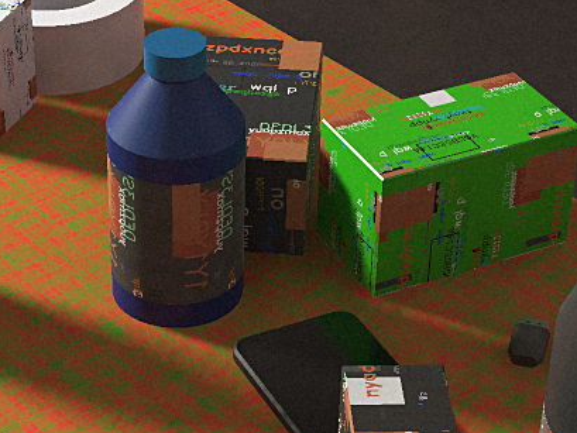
lens-to-surface at (569, 205) distance	94.3 centimeters
3D dist the surface at (397, 425) to the surface at (270, 377)	26.5 centimeters
the surface at (151, 213) distance to camera	84.8 centimeters
depth at the surface at (116, 346)	87.2 centimeters
